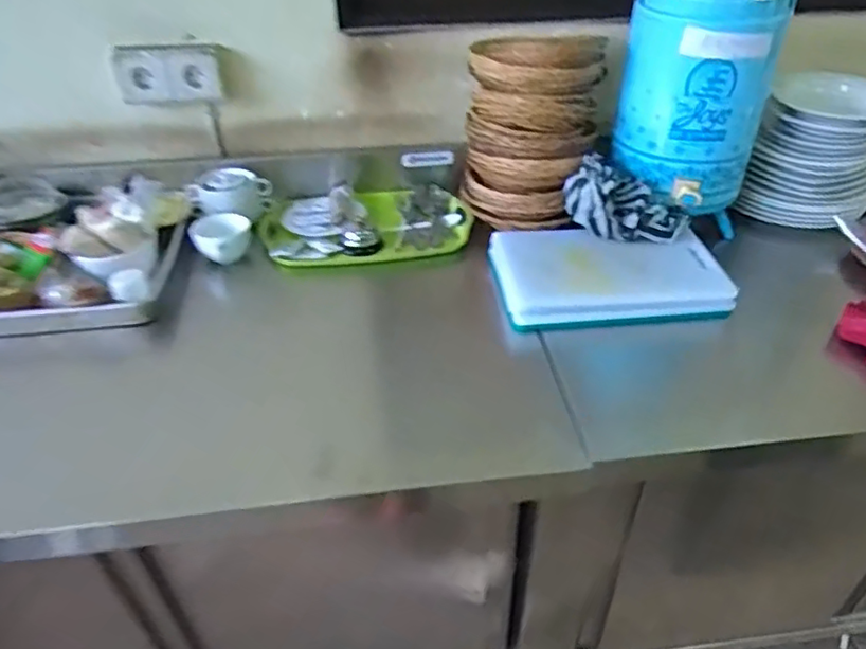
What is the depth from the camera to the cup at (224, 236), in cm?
111.1
